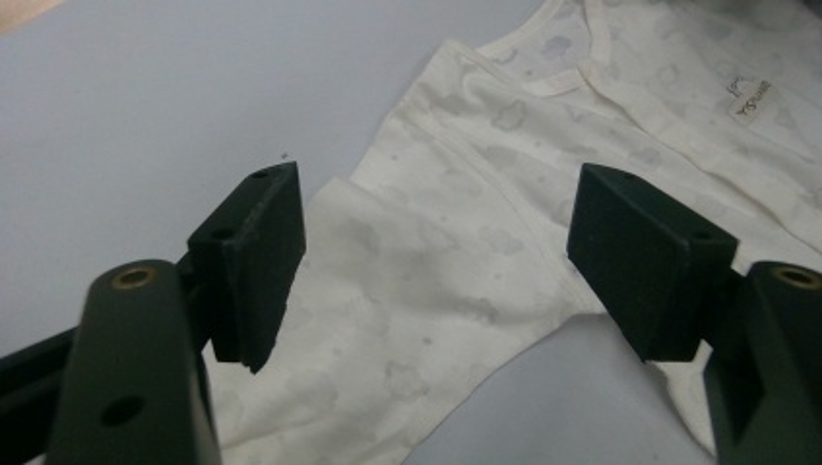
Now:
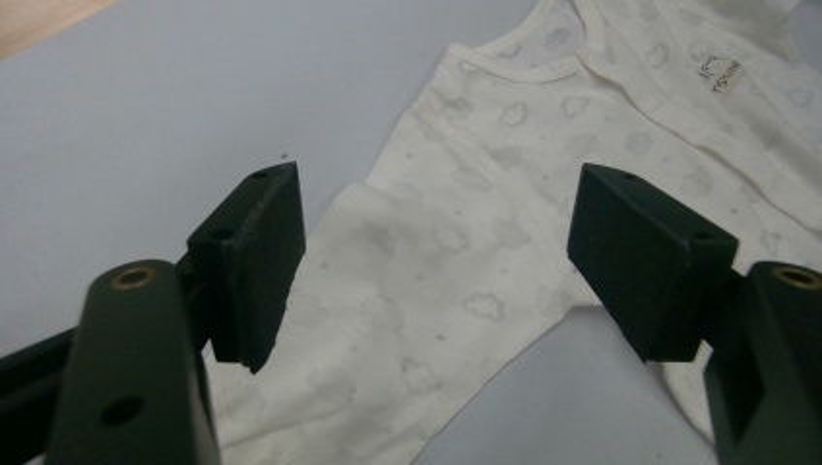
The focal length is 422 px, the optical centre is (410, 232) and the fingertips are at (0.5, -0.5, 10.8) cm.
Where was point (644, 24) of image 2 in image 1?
[656, 40]
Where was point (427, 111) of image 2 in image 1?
[414, 110]
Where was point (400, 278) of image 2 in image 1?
[385, 278]
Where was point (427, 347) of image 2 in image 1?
[413, 351]
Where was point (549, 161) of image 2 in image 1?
[545, 170]
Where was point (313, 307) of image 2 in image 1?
[294, 307]
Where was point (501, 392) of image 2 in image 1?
[490, 398]
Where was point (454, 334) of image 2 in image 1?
[442, 337]
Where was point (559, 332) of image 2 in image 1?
[555, 340]
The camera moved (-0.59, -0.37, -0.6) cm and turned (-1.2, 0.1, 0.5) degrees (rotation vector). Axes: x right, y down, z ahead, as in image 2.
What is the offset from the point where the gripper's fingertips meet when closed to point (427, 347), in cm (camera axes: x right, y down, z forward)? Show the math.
Match in image 1: (413, 351)
Lens distortion: small
Corrected for the turn = (413, 351) rotated by (1.2, -0.1, -0.5) degrees = (413, 341)
Disparity in x = 413 - 427 = -14 px
Pixels from centre = 413 - 410 = 3 px
Depth = (focal length · move right - pixels from centre · move ahead) / disparity = (422 · (-0.59) - 3 · (-0.6)) / (-14) = (-248.98 - (-1.8)) / (-14) = -247.18 / (-14) = 17.7 cm
Right of the camera = (x - centre x) · depth / focal length = (427 - 410) · 17.7 / 422 = 0.7 cm
Down from the camera = (y - centre y) · depth / focal length = (347 - 232) · 17.7 / 422 = 4.8 cm
From the fingertips = (right, down, depth) - fingertips = (0.7, 4.8, 17.7) - (0.5, -0.5, 10.8) = (0.2, 5.3, 6.9) cm
Would closing now pinch that exact spot? no
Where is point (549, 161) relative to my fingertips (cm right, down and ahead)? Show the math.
Match in image 1: (545, 170)
Lens distortion: small
Corrected for the turn = (545, 170) rotated by (1.2, -0.1, -0.5) degrees = (544, 160)
Disparity in x = 544 - 549 = -5 px, too small to triangulate
Depth ≈ 22.6 cm
Right of the camera = (x - centre x) · depth / focal length = (549 - 410) · 22.6 / 422 = 7.4 cm
Down from the camera = (y - centre y) · depth / focal length = (161 - 232) · 22.6 / 422 = -3.8 cm
From the fingertips = (right, down, depth) - fingertips = (7.4, -3.8, 22.6) - (0.5, -0.5, 10.8) = (6.9, -3.3, 11.8) cm
Would closing now pinch that exact spot? no
